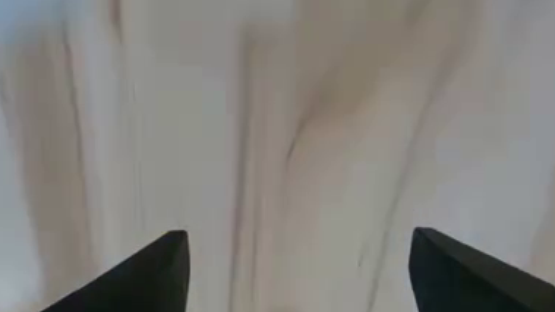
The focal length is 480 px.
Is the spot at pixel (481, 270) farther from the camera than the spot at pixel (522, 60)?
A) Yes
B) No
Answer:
B)
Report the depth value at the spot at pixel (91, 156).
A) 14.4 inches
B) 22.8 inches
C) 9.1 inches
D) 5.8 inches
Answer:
C)
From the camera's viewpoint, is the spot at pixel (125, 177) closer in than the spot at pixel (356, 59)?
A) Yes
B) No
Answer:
B)
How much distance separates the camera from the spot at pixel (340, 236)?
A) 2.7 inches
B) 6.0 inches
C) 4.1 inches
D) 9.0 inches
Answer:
D)
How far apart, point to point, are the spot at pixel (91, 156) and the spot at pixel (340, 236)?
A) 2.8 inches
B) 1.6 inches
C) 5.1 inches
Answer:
C)
